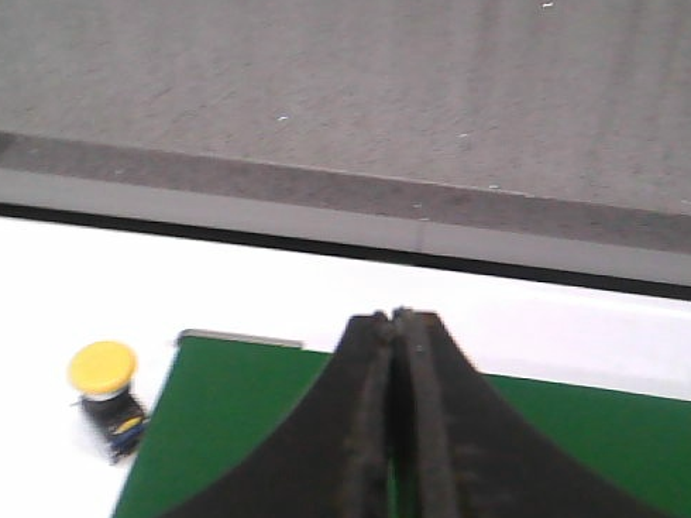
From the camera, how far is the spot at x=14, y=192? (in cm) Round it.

Roughly 62 cm from the viewpoint.

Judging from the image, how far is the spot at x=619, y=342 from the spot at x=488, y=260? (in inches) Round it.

Approximately 5 in.

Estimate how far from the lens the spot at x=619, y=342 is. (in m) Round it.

Maybe 0.55 m.

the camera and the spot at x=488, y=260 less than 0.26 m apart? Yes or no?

no

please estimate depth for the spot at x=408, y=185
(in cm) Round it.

I'd say 54 cm.

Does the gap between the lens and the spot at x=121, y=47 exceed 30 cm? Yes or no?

yes

